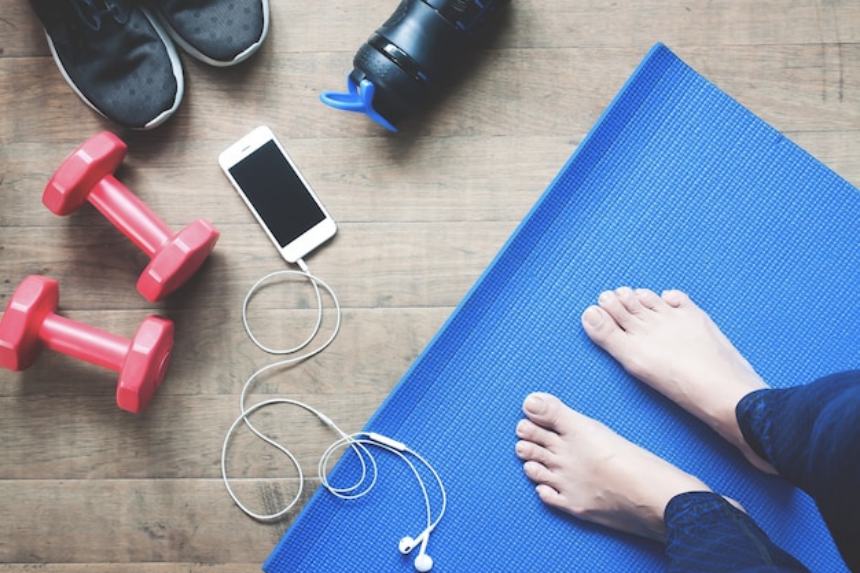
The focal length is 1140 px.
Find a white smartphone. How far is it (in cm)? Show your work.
Location: (276, 194)
Edge pixels: (239, 140), (315, 248)
Apparent span = sqrt((315 - 239)^2 + (248 - 140)^2) = 132 px
Real span: about 12.4 cm
Distance from the camera = focal length * real span / apparent span = 1140 * 12.4 / 132 = 107.1 cm
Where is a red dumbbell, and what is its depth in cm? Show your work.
Location: (129, 215)
Edge pixels: (68, 157), (193, 274)
Apparent span = sqrt((193 - 68)^2 + (274 - 157)^2) = 171 px
Real span: about 15.4 cm
Distance from the camera = focal length * real span / apparent span = 1140 * 15.4 / 171 = 102.7 cm
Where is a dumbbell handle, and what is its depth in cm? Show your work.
Location: (84, 342)
Edge pixels: (40, 327), (125, 356)
Apparent span = sqrt((125 - 40)^2 + (356 - 327)^2) = 90 px
Real span: about 8.1 cm
Distance from the camera = focal length * real span / apparent span = 1140 * 8.1 / 90 = 102.6 cm
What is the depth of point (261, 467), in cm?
106.4
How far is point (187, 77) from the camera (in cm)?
109.4
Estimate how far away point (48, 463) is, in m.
1.07
